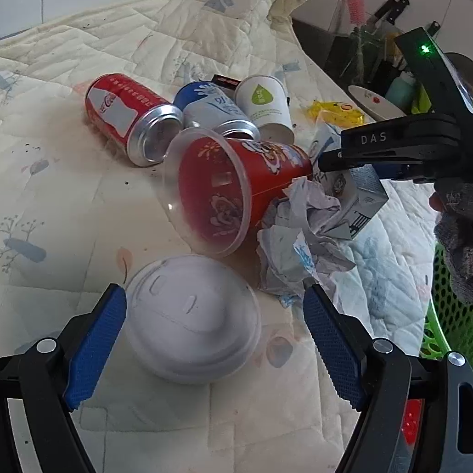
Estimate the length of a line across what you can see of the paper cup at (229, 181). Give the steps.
True size ≈ 8.3 cm
Endpoints: (180, 133), (263, 214)
Size in pixels = √((263 - 180)² + (214 - 133)²) = 116 px
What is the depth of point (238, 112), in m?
0.251
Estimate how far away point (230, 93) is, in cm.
36.0
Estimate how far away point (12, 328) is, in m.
0.143
